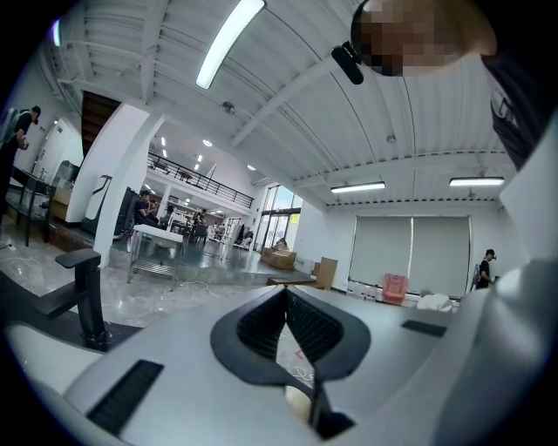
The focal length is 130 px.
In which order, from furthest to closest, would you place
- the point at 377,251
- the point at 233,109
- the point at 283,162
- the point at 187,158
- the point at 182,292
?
the point at 187,158, the point at 377,251, the point at 283,162, the point at 182,292, the point at 233,109

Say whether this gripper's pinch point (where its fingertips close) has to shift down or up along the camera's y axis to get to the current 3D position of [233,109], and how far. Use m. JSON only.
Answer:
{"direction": "up", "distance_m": 1.459}

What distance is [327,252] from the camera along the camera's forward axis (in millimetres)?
4397

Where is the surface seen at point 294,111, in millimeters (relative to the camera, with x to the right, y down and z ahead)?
(193, -1565, 1546)

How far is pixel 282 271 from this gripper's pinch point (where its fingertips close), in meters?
4.037

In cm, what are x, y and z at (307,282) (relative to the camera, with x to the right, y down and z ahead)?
(74.7, 170.9, 346.2)

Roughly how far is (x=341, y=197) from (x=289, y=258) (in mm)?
2629

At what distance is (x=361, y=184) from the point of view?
2.349 m

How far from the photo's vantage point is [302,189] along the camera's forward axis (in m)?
3.738

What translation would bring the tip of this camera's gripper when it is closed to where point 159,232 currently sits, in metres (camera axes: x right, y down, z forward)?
(-1.740, 0.093, 1.375)

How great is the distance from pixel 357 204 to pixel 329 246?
1723 millimetres

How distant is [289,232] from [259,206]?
7.660 ft

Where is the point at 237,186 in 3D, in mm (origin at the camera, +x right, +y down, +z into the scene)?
(-2500, -2043, 7316)

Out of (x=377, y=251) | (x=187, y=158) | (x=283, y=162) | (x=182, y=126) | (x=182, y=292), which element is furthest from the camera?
(x=187, y=158)

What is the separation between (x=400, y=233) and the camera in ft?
9.947

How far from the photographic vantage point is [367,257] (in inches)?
139.40

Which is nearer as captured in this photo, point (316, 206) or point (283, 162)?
point (283, 162)

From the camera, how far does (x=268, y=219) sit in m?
6.782

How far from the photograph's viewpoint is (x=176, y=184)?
5572 mm

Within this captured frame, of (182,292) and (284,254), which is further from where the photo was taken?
(284,254)

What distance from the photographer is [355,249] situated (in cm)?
385.6

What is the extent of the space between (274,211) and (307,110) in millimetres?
5312

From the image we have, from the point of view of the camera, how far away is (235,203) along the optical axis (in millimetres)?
7267

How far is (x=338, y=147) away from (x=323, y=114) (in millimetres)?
699

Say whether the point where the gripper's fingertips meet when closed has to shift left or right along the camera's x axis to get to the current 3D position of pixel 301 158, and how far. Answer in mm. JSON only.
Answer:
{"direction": "right", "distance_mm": 407}

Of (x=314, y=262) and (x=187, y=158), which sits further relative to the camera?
(x=187, y=158)

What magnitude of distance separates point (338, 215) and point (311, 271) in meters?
2.173
